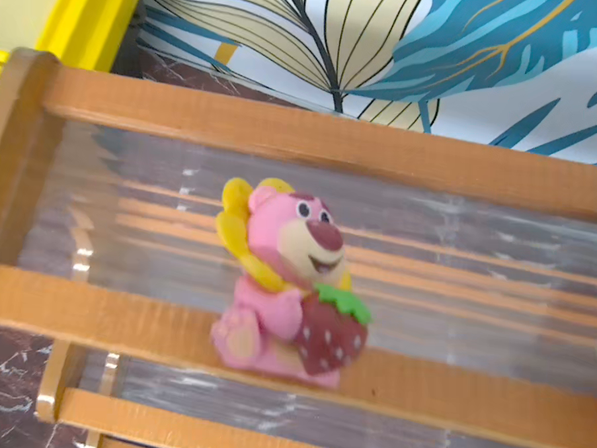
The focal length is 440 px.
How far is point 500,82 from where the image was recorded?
0.47 metres

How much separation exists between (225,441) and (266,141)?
0.586ft

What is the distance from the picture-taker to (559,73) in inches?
17.72

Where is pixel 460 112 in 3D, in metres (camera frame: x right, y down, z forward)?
(0.167, -0.111, 0.519)

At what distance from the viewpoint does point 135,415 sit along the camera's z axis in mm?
261

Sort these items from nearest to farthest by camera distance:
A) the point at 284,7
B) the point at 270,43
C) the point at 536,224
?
the point at 536,224 < the point at 284,7 < the point at 270,43

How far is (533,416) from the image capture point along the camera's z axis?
0.17 meters

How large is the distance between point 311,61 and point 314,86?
37 millimetres

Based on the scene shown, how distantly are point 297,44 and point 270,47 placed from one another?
0.03m

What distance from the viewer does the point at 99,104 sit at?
178 millimetres

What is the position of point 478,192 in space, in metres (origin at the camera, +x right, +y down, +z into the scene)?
(0.069, -0.011, 0.193)

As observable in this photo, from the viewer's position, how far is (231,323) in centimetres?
12.6

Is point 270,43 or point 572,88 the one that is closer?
point 572,88

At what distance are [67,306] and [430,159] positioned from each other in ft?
0.50

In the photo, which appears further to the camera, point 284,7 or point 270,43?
point 270,43

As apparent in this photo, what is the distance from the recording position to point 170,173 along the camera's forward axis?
0.582 feet

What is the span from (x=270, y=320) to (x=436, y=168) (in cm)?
10.3

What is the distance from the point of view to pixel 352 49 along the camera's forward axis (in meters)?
0.48

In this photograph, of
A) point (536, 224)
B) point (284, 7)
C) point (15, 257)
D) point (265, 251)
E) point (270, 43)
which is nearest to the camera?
point (265, 251)

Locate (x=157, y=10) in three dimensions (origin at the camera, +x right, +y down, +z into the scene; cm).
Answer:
(-16.6, -23.0, 50.2)

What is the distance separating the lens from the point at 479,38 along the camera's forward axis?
1.439ft

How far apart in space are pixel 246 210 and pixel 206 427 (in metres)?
0.18
